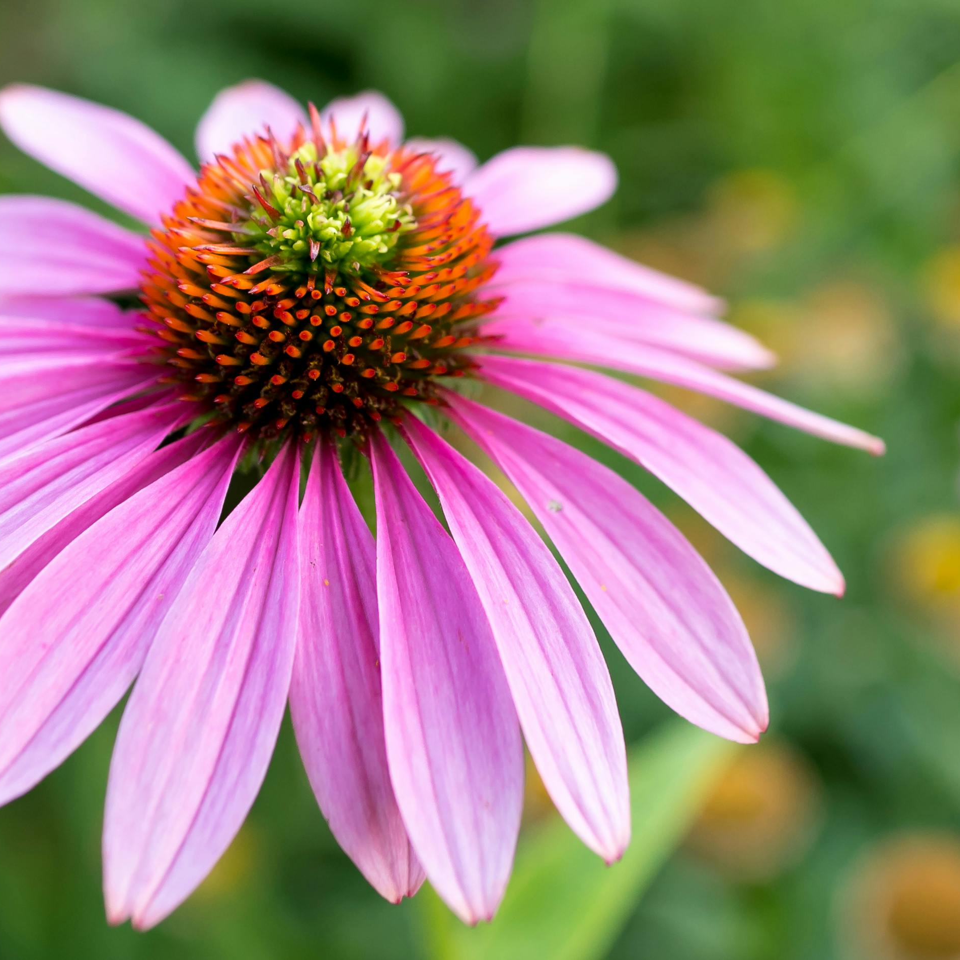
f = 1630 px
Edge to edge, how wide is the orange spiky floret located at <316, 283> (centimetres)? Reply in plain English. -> Close to 2.8 cm.
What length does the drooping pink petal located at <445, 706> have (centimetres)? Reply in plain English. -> Estimated 3.8 cm.
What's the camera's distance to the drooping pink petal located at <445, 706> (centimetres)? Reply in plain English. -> I'd estimate 12.8 cm.
